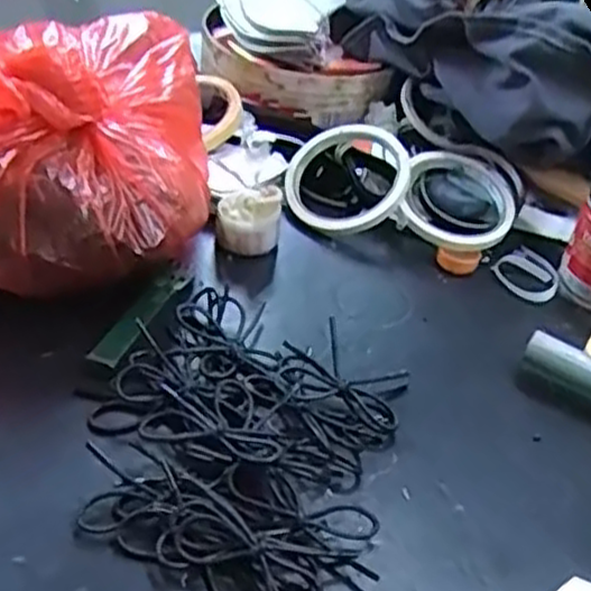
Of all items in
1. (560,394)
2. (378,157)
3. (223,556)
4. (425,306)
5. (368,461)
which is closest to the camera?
(223,556)

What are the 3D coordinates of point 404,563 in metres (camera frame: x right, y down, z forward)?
(0.051, 0.126, 0.370)

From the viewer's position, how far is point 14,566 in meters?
0.346

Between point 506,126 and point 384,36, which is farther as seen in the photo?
point 384,36

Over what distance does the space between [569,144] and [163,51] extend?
28.4 centimetres

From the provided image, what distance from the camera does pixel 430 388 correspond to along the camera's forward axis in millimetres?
461

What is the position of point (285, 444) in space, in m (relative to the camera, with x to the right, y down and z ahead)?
(-0.005, 0.076, 0.403)

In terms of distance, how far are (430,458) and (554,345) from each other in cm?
10.4

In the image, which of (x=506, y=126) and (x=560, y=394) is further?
(x=506, y=126)

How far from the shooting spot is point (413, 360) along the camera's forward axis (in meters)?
0.478

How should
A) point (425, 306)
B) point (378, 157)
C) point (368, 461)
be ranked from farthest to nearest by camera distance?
point (378, 157) > point (425, 306) > point (368, 461)

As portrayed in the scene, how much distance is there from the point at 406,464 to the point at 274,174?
0.862ft

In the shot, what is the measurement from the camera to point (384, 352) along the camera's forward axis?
479mm

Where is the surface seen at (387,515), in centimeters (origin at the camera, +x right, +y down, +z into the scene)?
(4.5, 10.8, 38.8)

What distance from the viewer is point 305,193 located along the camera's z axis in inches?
23.88

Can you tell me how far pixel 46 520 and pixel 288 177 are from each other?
1.049ft

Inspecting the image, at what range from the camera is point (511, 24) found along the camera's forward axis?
1.804 ft

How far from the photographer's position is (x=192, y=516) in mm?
362

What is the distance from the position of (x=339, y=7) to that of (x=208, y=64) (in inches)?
5.32

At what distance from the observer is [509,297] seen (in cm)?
54.2

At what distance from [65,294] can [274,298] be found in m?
0.134

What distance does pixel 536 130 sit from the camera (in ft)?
1.809

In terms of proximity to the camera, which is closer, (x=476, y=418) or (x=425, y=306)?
(x=476, y=418)
